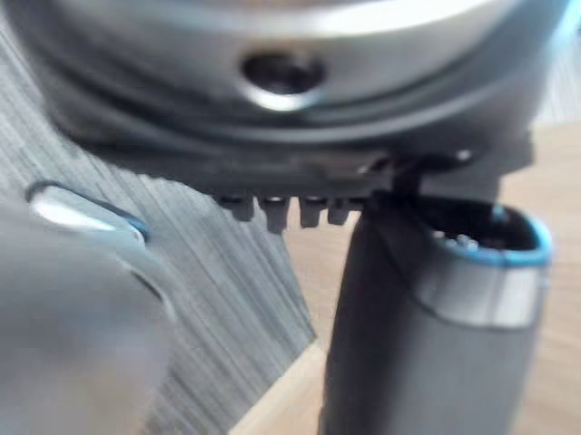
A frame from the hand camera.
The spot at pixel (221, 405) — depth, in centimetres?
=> Approximately 63.1 centimetres.
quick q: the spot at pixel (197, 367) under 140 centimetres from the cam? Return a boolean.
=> True
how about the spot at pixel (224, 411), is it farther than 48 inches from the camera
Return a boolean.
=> False
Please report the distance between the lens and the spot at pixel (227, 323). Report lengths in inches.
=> 24.6 inches from the camera.
